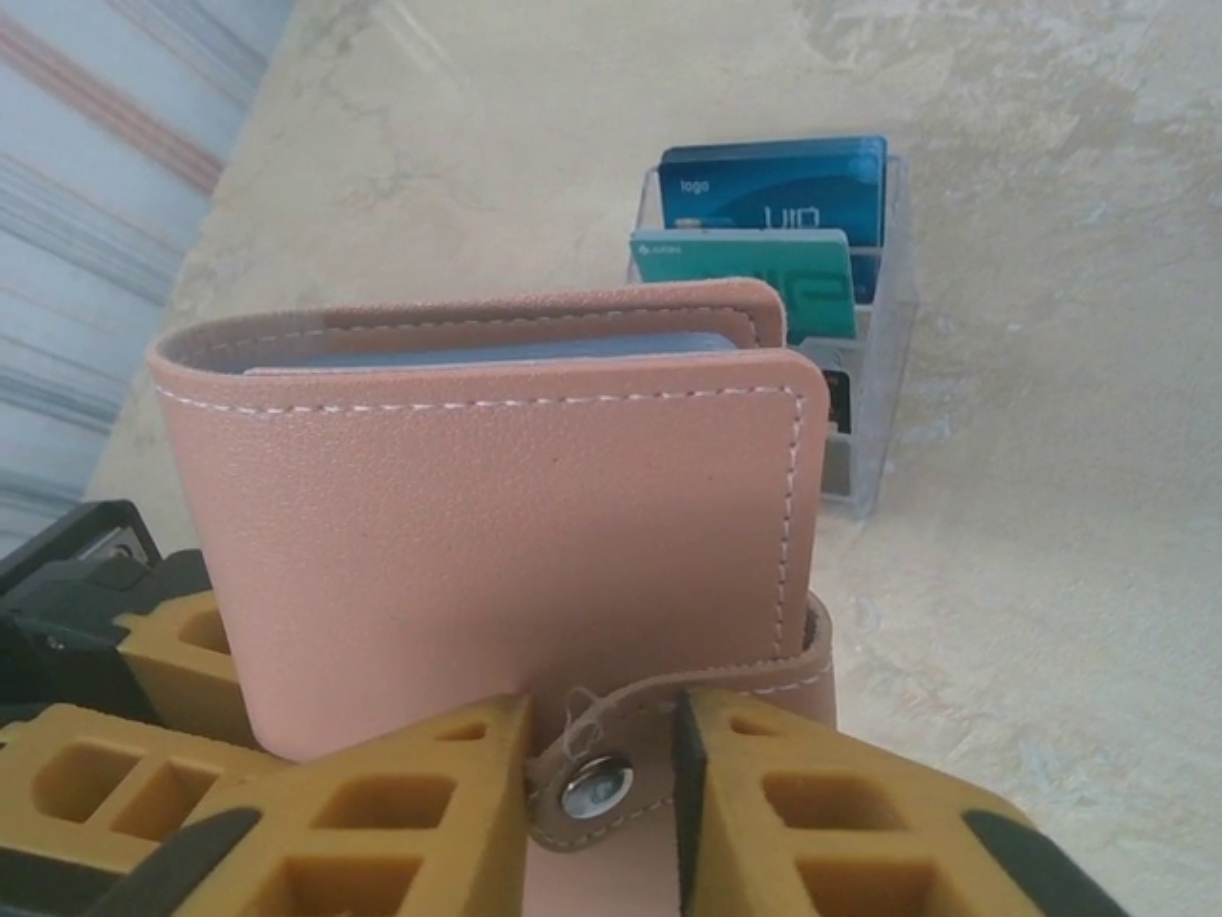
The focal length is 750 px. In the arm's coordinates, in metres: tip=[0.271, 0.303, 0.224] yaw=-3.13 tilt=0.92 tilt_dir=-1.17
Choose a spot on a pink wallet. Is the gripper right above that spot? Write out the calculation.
Pink wallet: pixel (579, 533)
Spot straight below the gripper: (612, 725)
Error right in the image ≈ 0.007 m (measured parallel to the ground, though from here the point appears left of the landing spot)
Error up in the image ≈ 0.018 m
Image right, in the arm's axes = (cos(yaw), sin(yaw)) = (cos(-3.13), sin(-3.13)) = (-1.000, -0.012)
Image up, in the arm's axes = (-sin(yaw), cos(yaw)) = (0.012, -1.000)
Move = error right × image right + error up × image up = 0.007 × (-1.000, -0.012) + 0.018 × (0.012, -1.000) = (-0.007, -0.018) m
New position = tip + move = (0.271, 0.303) + (-0.007, -0.018) = (0.264, 0.285) m
Distance to move = √((-0.007)² + (-0.018)²) = 0.019 m
Lined up (within 0.02 m)? 0.019 < 0.02, so yes
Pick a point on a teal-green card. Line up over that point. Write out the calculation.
Teal-green card: pixel (799, 262)
Spot straight below the gripper: (612, 725)
Error right in the image ≈ 0.001 m
Error up in the image ≈ 0.160 m
Image right, in the arm's axes = (cos(yaw), sin(yaw)) = (cos(-3.13), sin(-3.13)) = (-1.000, -0.012)
Image up, in the arm's axes = (-sin(yaw), cos(yaw)) = (0.012, -1.000)
Move = error right × image right + error up × image up = 0.001 × (-1.000, -0.012) + 0.160 × (0.012, -1.000) = (0.001, -0.160) m
New position = tip + move = (0.271, 0.303) + (0.001, -0.160) = (0.272, 0.143) m
Distance to move = √(0.001² + (-0.160)²) = 0.160 m
Lined up before moving (within 0.02 m)? 0.160 ≥ 0.02, so no
